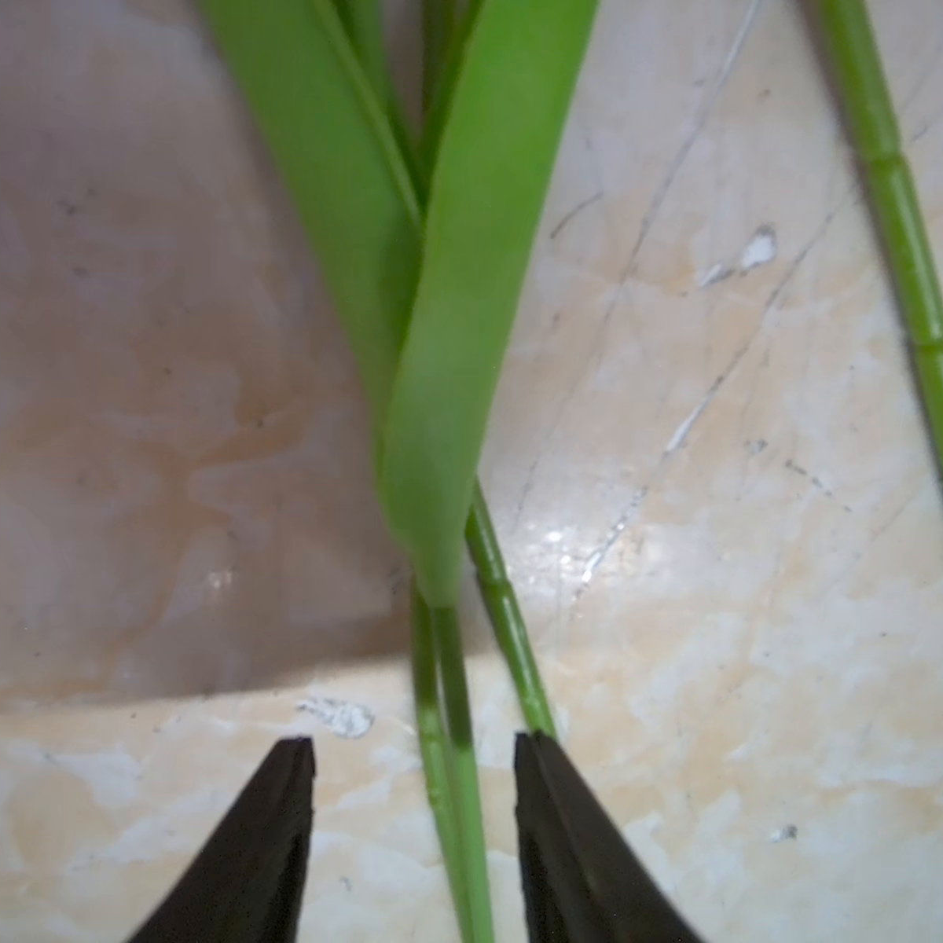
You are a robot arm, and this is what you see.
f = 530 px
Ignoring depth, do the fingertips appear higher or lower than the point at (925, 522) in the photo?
Lower.
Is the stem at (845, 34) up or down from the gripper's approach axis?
Up.
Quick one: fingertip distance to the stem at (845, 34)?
138 mm.
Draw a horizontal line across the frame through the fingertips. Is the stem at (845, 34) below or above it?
Above.
